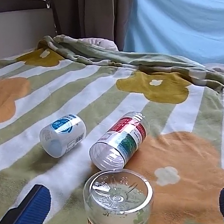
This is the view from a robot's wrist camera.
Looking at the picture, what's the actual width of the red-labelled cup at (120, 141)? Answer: 58 millimetres
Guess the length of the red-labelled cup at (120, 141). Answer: I'd put the red-labelled cup at (120, 141) at 118 millimetres.
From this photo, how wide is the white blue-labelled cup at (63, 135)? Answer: Around 59 millimetres across.
